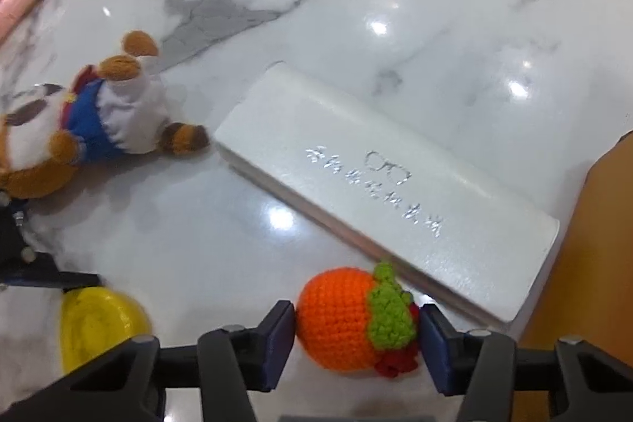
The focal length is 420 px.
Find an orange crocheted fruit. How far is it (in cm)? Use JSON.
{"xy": [332, 307], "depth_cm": 13.6}
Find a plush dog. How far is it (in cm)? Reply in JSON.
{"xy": [52, 130], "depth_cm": 15.9}
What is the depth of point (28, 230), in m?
0.195
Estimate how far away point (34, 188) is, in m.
0.165
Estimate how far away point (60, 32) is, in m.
0.231
